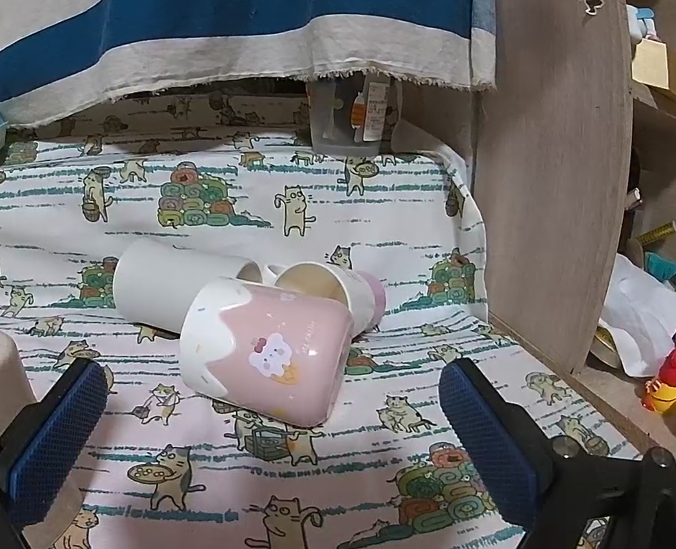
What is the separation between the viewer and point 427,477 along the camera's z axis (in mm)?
214

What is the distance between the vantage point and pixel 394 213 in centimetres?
43.1

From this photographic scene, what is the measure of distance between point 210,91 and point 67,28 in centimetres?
21.5

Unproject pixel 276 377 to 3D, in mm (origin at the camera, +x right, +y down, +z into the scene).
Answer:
(-33, 57, 214)

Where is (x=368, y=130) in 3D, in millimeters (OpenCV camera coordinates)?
(34, -142, 382)

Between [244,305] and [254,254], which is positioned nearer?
[244,305]

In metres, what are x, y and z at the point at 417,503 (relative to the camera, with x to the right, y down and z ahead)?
(0.049, 0.128, 0.195)

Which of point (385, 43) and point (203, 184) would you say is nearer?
point (385, 43)

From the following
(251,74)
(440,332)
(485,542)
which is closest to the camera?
(485,542)

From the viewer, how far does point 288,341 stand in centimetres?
21.8

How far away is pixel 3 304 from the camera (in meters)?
0.332

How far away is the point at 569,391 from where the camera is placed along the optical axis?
0.286 meters

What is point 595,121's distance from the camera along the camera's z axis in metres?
0.259

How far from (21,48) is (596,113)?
0.569 metres

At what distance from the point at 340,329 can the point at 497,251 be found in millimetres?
252

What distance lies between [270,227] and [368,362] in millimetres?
167

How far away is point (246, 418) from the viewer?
24.9 cm

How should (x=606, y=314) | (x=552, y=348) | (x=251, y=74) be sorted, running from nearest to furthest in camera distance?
(x=606, y=314)
(x=552, y=348)
(x=251, y=74)

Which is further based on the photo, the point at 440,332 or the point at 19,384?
the point at 440,332

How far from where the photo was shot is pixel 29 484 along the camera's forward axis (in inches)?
2.18

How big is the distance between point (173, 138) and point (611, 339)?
1.659 feet

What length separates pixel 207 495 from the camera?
185 mm

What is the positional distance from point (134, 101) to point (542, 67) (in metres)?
0.480
